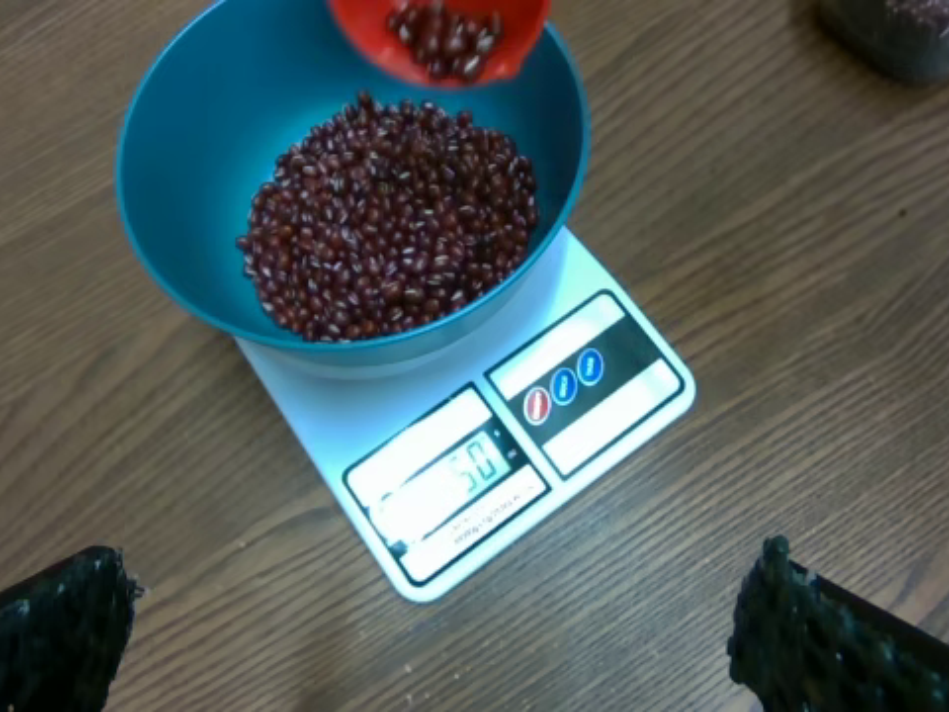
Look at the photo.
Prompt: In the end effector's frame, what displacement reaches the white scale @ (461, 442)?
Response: 0.008 m to the right, 0.077 m down and 0.154 m forward

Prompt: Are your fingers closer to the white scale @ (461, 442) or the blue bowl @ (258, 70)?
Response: the white scale

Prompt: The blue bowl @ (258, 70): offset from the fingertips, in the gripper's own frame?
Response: 0.079 m to the left, 0.062 m up and 0.228 m forward

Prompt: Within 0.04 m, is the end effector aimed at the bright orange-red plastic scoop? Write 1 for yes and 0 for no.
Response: 0

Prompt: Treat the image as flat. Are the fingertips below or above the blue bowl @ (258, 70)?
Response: below

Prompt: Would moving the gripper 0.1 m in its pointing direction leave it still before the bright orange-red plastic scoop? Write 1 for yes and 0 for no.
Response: 1

